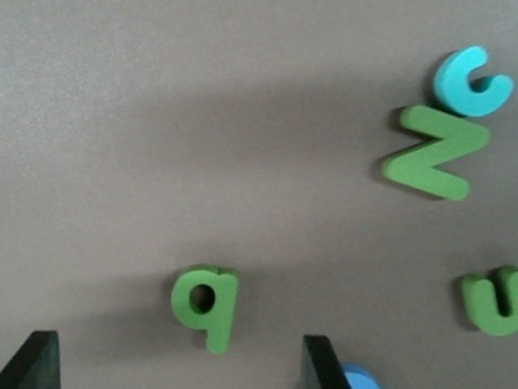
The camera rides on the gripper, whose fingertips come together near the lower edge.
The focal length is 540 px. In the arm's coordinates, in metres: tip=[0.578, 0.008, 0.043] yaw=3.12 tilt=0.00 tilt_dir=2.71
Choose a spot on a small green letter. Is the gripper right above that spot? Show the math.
Small green letter: pixel (211, 314)
Spot straight below the gripper: (186, 322)
Gap right in the picture ≈ 0.010 m
Gap up in the picture ≈ 0.002 m
Picture right, in the arm's axes = (cos(yaw), sin(yaw)) = (cos(3.12), sin(3.12)) = (-1.000, 0.022)
Picture up, in the arm's axes = (-sin(yaw), cos(yaw)) = (-0.022, -1.000)
Move = gap right × picture right + gap up × picture up = 0.010 × (-1.000, 0.022) + 0.002 × (-0.022, -1.000) = (-0.010, -0.002) m
Goal = tip + move = (0.578, 0.008) + (-0.010, -0.002) = (0.568, 0.006) m
Length of the move = √((-0.010)² + (-0.002)²) = 0.010 m
Lined up (within 0.02 m)? 0.010 < 0.02, so yes
